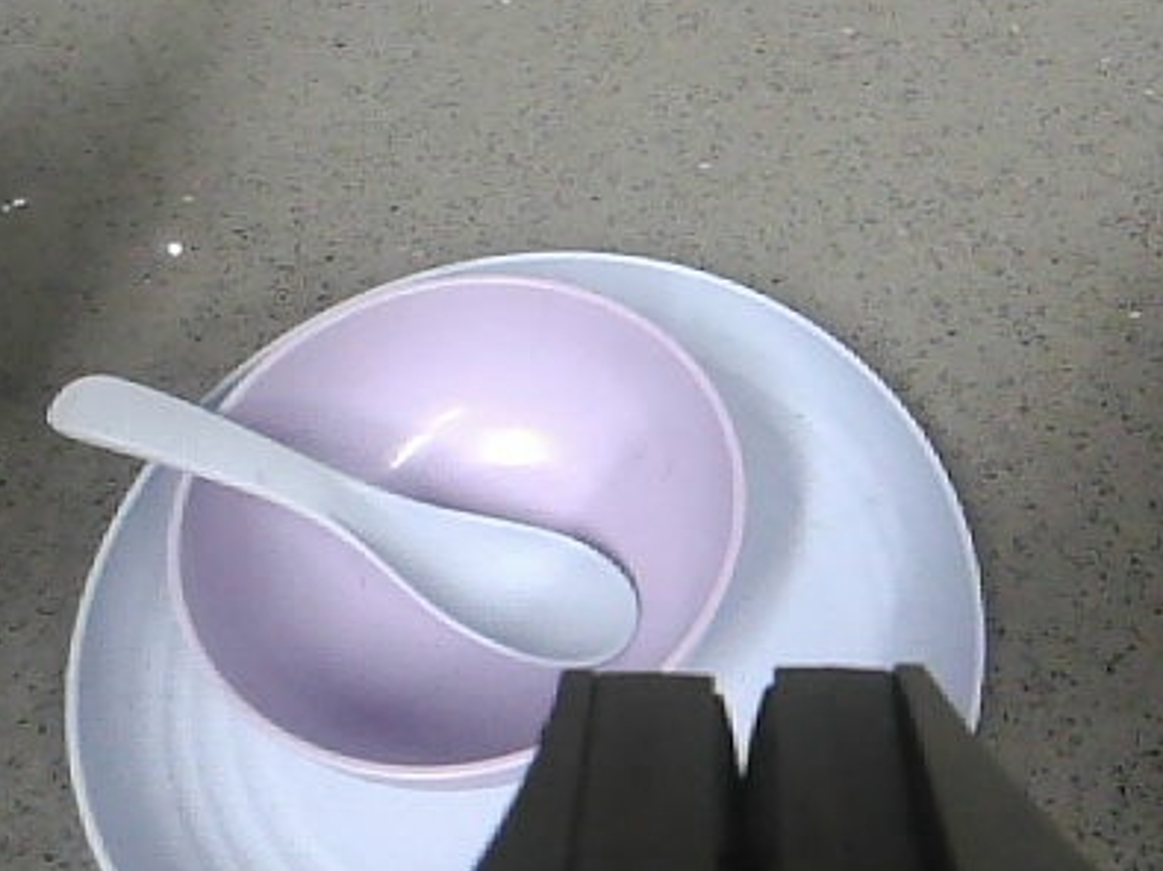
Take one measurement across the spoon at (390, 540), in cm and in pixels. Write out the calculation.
Real size ≈ 14.7 cm
Edge pixels: (48, 419), (633, 627)
Apparent size = √((633 - 48)² + (627 - 419)²) = 621 px
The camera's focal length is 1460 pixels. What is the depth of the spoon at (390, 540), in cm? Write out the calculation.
Distance = focal length × real size / apparent size = 1460 × 14.7 / 621 = 34.6 cm
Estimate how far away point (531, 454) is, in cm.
39.6
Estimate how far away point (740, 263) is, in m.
0.454
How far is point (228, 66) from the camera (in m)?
0.506
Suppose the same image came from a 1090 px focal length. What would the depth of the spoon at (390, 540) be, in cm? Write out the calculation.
Distance = focal length × real size / apparent size = 1090 × 14.7 / 621 = 25.8 cm
